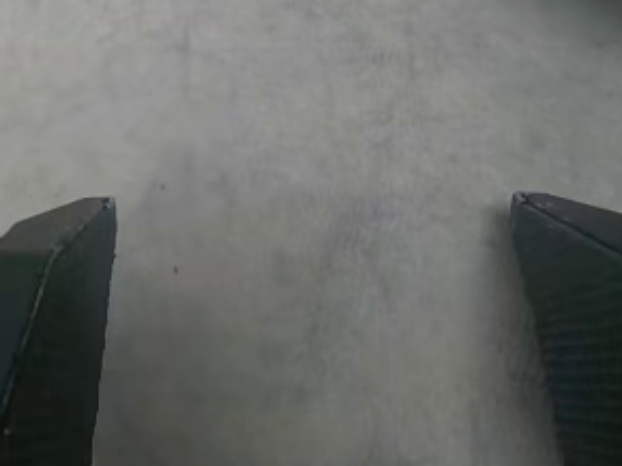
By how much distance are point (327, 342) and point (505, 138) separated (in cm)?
3.7

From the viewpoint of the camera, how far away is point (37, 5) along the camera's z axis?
0.14 meters

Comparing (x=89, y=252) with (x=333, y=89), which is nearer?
(x=89, y=252)

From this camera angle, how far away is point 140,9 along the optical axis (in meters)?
0.14

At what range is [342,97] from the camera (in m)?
0.12

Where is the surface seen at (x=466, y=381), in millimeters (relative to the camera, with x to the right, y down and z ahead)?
(17, 16, 99)

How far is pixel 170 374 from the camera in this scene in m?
0.10

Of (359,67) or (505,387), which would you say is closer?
(505,387)

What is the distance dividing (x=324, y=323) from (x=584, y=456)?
3.1 centimetres

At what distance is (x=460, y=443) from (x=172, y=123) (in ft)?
0.19

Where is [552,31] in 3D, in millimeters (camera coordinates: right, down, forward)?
(35, -29, 124)

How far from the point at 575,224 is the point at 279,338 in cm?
3.6

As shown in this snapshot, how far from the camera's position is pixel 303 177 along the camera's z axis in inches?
4.53

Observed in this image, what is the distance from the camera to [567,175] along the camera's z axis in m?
0.11

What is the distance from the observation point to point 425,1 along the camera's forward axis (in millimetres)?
130

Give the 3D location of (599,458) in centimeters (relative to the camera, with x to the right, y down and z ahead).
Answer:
(2.8, 2.2, 8.8)

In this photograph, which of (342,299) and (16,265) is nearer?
(16,265)

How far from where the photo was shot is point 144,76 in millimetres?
128

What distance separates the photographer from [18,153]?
0.12 m
